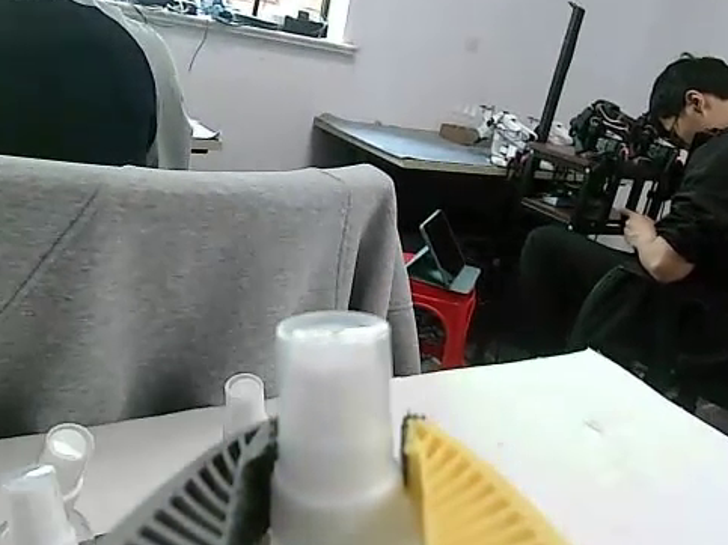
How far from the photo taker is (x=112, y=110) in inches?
28.44

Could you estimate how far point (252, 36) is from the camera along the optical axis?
8.008 feet

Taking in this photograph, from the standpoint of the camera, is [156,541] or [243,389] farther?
[243,389]

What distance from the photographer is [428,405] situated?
624mm

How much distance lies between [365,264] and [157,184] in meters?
0.223

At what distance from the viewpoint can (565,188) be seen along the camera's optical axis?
6.868 feet

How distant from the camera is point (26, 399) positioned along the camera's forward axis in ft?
1.558

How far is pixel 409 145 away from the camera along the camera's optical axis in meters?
2.284

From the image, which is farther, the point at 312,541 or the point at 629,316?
the point at 629,316

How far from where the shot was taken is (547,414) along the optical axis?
2.113 ft

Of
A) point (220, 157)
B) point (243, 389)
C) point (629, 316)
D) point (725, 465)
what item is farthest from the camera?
point (220, 157)

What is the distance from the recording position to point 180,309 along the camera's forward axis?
51.7 cm

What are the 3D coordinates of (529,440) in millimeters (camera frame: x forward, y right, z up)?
(595, 145, -147)

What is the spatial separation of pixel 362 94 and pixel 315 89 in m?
0.197

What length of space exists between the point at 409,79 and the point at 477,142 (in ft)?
1.449

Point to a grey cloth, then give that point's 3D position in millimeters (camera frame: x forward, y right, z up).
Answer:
(98, 292), at (471, -185, -14)

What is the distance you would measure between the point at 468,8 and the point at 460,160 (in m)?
0.917

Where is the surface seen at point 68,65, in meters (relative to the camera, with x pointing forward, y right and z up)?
(0.694, -0.299, 0.210)
